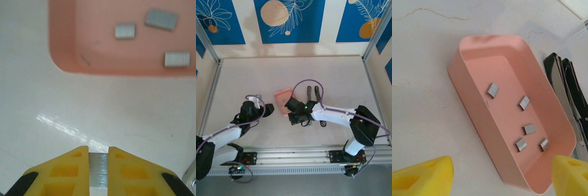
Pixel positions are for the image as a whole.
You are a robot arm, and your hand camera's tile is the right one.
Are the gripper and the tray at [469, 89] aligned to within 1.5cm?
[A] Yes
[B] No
B
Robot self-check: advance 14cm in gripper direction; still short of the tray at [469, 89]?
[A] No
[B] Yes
A
